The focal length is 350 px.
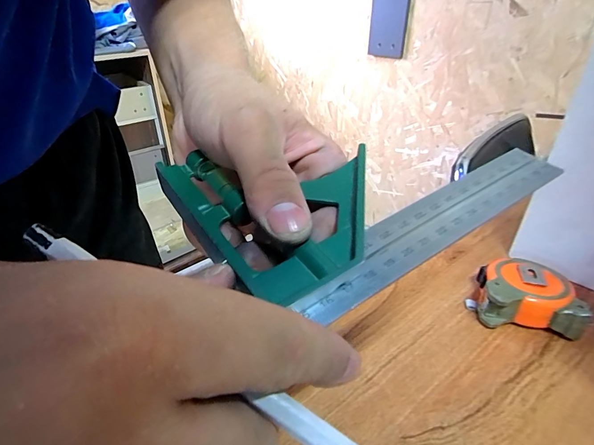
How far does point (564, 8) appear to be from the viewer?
2.771 ft

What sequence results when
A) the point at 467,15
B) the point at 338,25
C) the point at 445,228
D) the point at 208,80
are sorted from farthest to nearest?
1. the point at 338,25
2. the point at 467,15
3. the point at 208,80
4. the point at 445,228

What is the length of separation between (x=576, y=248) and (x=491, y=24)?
0.775 metres

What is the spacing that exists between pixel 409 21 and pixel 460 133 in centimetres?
37.4

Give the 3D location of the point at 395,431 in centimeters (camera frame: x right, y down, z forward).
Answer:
(8.0, 17.3, 29.5)

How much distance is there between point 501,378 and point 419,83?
3.393 feet

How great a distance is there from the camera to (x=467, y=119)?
1.116 m

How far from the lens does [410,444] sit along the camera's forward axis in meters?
0.288

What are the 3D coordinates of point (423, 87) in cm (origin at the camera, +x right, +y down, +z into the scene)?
(40.0, -43.4, 116.1)

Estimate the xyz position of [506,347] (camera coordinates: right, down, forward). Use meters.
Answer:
(0.208, 0.125, 0.370)

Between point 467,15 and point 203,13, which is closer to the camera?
point 203,13

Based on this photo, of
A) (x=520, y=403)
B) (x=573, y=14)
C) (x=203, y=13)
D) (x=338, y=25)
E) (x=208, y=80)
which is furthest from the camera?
(x=338, y=25)

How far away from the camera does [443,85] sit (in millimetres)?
1113

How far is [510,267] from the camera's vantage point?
41.2 cm

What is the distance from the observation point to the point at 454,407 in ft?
1.031

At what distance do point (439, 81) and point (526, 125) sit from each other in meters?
0.334

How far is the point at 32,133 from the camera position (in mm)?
250

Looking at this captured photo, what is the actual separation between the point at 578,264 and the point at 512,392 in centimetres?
20.7

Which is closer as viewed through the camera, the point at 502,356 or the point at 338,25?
the point at 502,356

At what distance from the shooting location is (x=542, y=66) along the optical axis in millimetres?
924

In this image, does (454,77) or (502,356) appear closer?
(502,356)

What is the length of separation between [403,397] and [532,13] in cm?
99.1

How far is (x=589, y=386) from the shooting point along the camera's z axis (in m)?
0.336
